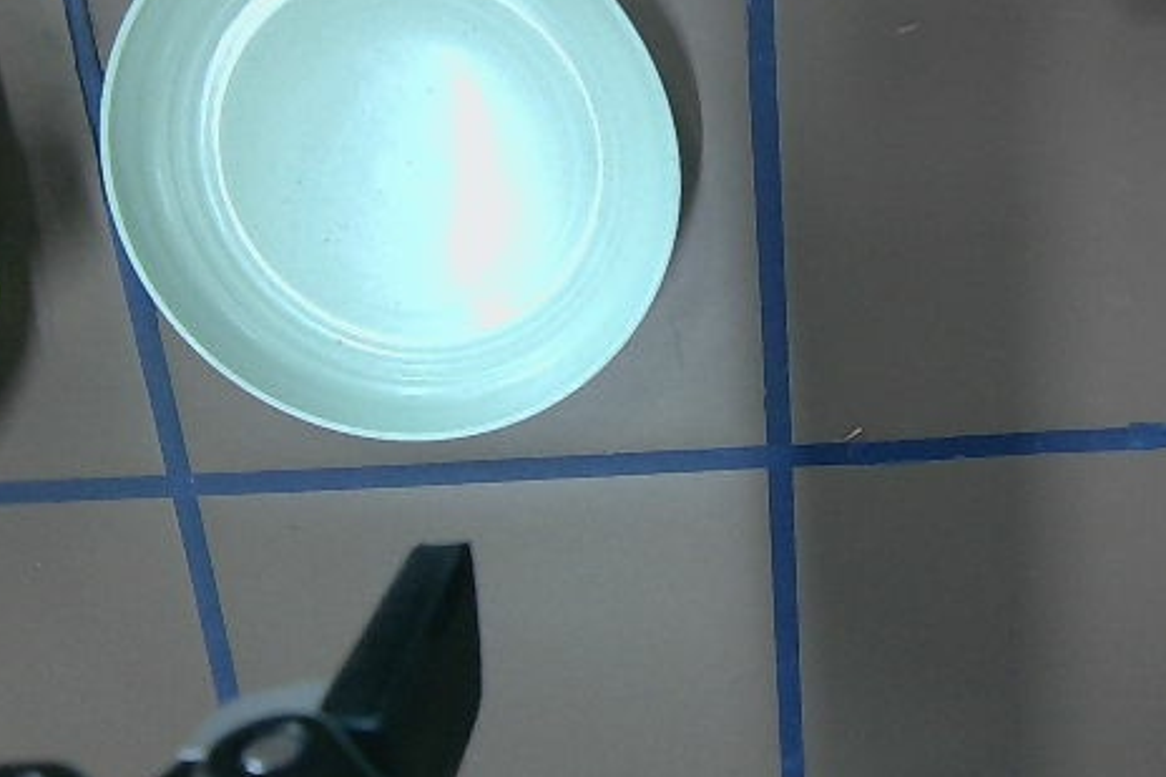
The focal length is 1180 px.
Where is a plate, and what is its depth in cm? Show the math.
Pixel: (390, 154)
Endpoints: (160, 309), (616, 5)
Apparent size = √((616 - 160)² + (309 - 5)²) = 548 px
Physical size ≈ 19.6 cm
Depth = focal length × physical size / apparent size = 1180 × 19.6 / 548 = 42.2 cm
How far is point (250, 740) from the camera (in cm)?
9.7
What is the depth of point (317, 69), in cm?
41.1
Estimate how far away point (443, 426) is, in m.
0.439
